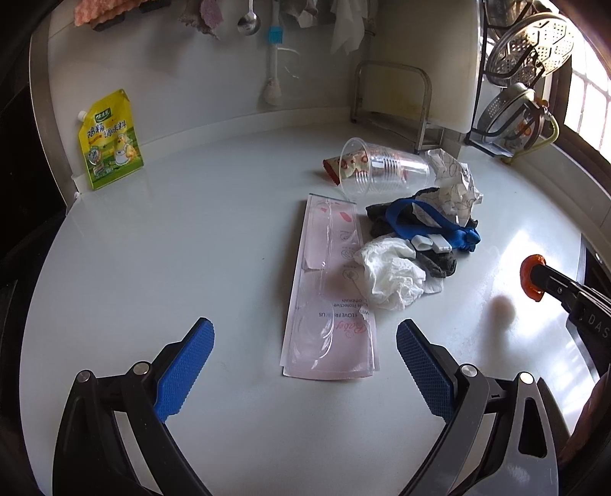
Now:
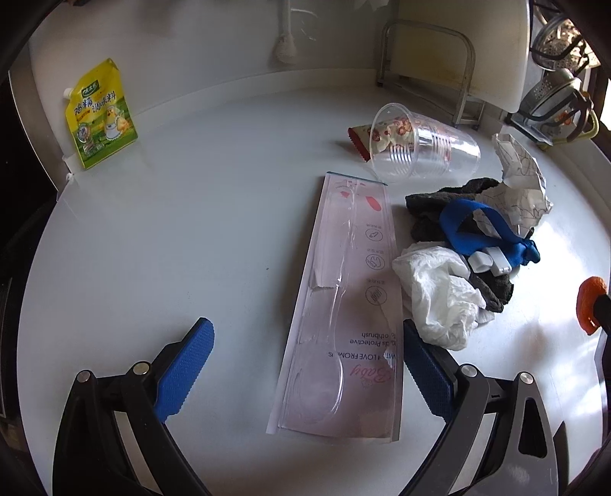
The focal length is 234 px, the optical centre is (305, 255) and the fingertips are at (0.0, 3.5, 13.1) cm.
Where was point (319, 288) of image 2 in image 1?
[310, 270]
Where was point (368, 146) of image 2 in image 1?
[338, 173]
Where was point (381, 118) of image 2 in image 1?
[347, 150]
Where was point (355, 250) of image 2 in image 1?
[333, 247]
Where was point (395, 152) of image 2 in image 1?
[360, 176]
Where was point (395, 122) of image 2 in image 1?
[359, 153]
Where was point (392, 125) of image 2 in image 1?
[357, 155]
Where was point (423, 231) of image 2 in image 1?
[379, 229]
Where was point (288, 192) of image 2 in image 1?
[277, 210]
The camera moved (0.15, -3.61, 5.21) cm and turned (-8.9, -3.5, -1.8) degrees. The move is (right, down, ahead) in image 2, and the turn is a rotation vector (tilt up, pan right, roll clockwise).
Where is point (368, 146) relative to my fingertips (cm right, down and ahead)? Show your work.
Same point in image 1: (338, 173)
Lens distortion: too large to triangulate
Depth ≈ 20.2 cm
Right of the camera ≈ 6.1 cm
Down from the camera ≈ -10.5 cm
From the fingertips = (right, down, depth) − fingertips = (6.1, -10.5, 20.2) − (0.0, 3.5, 13.1) = (6.1, -14.0, 7.1) cm
Would the fingertips close on that exact spot? no
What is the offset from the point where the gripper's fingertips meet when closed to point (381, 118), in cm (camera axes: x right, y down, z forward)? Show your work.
Same point in image 1: (347, 150)
Lens distortion: too large to triangulate
Depth ≈ 17.9 cm
Right of the camera ≈ 6.9 cm
Down from the camera ≈ -12.4 cm
From the fingertips = (right, down, depth) − fingertips = (6.9, -12.4, 17.9) − (0.0, 3.5, 13.1) = (6.9, -15.9, 4.8) cm
Would the fingertips close on that exact spot? no
